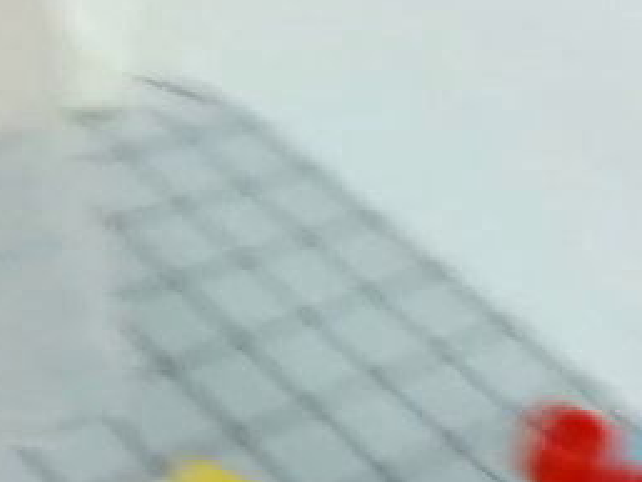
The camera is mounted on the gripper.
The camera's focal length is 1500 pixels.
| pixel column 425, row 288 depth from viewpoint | 733 mm |
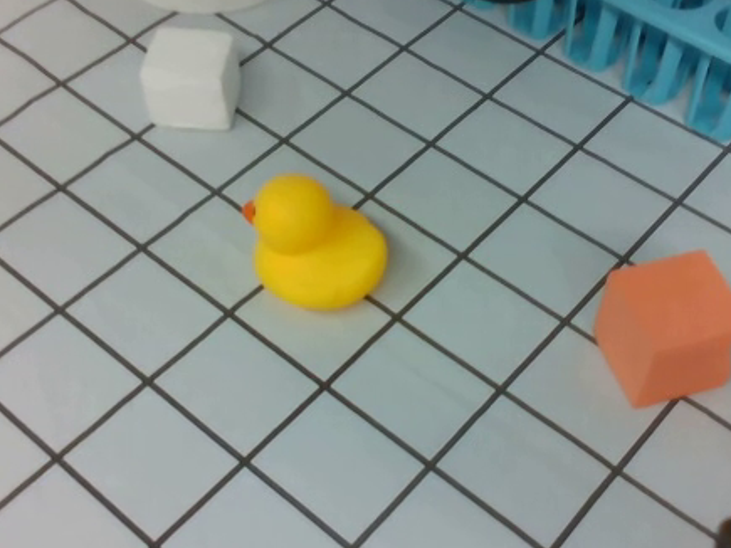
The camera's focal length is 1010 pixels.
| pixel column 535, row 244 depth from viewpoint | 402 mm |
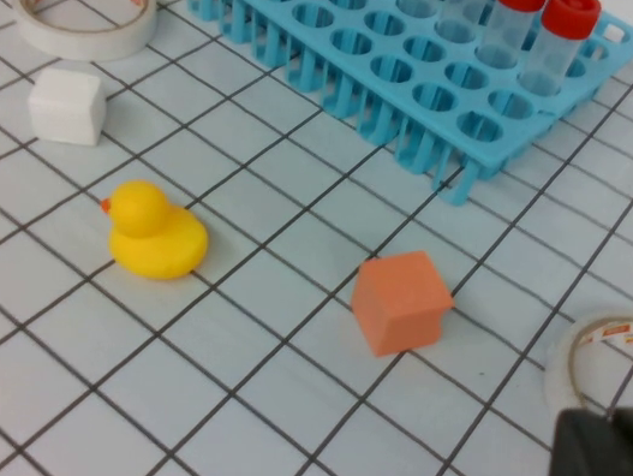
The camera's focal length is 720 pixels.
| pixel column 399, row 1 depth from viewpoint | 491 mm |
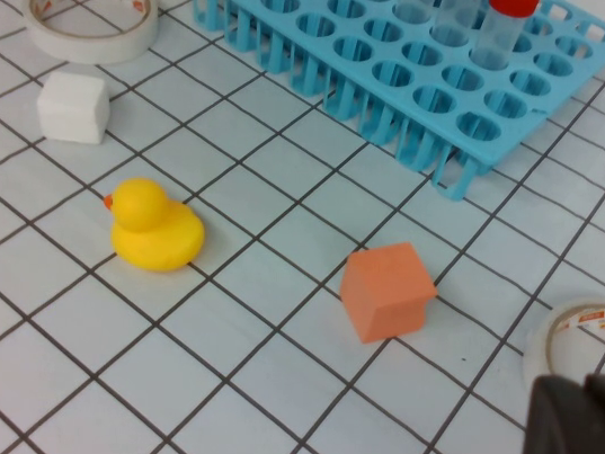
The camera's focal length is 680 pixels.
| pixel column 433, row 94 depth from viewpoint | 443 mm |
